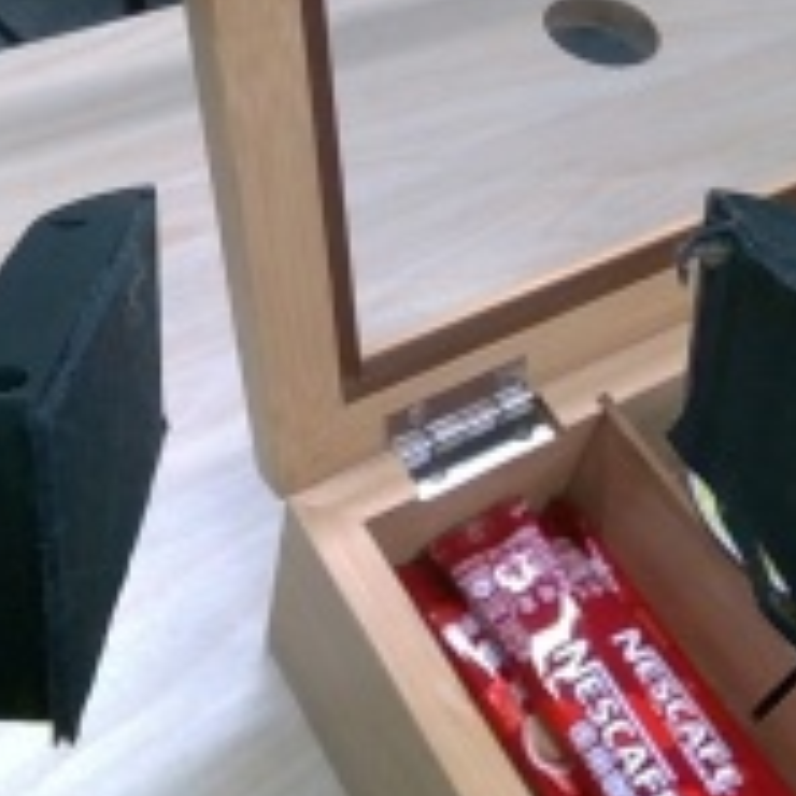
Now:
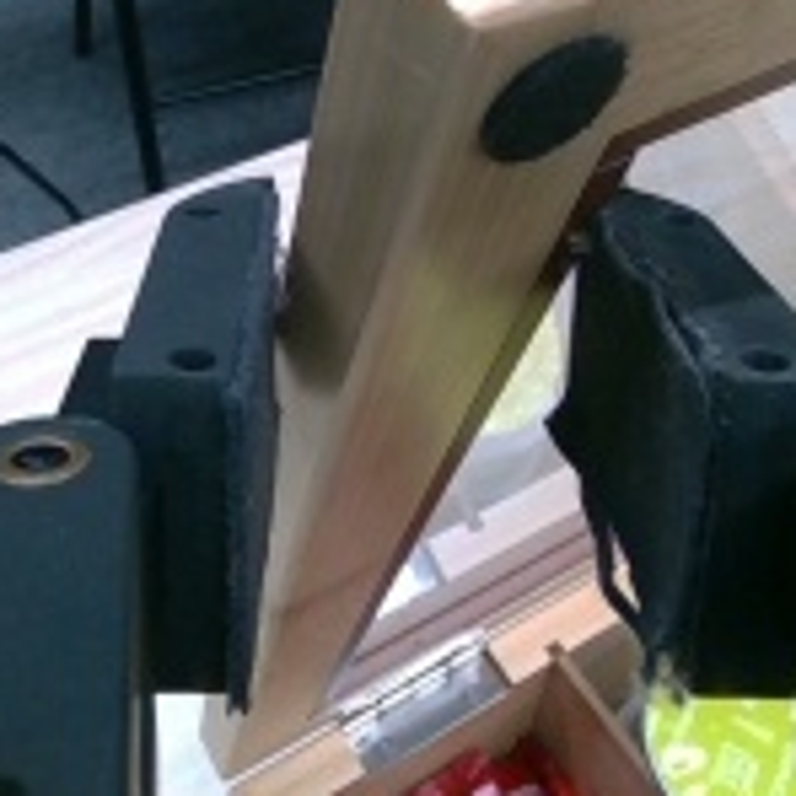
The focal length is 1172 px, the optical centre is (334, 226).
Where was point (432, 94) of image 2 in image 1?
moved
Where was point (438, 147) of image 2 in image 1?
moved
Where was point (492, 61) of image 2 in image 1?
moved
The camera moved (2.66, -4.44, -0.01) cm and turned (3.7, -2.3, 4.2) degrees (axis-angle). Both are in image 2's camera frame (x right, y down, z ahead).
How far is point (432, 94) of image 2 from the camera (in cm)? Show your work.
In image 1: it moved, so can't triangulate
Depth by eye ~ 7.6 cm
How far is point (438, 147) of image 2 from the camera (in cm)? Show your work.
In image 1: it moved, so can't triangulate
Depth by eye ~ 7.9 cm
